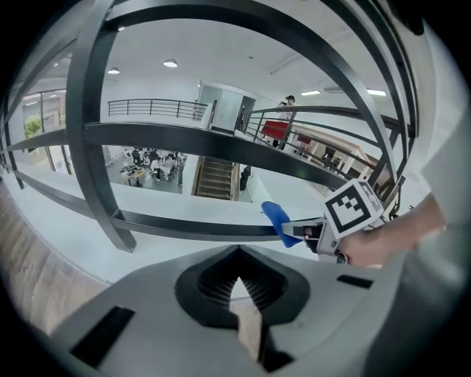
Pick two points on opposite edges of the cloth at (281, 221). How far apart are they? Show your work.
Physical size ≈ 4.8 cm
Endpoints: (273, 227), (289, 217)
Size in pixels = √((289 - 273)² + (227 - 217)²) = 19 px
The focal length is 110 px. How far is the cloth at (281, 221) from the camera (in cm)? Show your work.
Depth = focal length × physical size / size in pixels = 110 × 4.8 / 19 = 27.8 cm
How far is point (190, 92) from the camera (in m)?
4.487
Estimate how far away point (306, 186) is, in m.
1.121
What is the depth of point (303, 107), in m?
1.230
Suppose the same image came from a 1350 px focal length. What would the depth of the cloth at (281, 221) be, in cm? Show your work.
Depth = focal length × physical size / size in pixels = 1350 × 4.8 / 19 = 341.1 cm
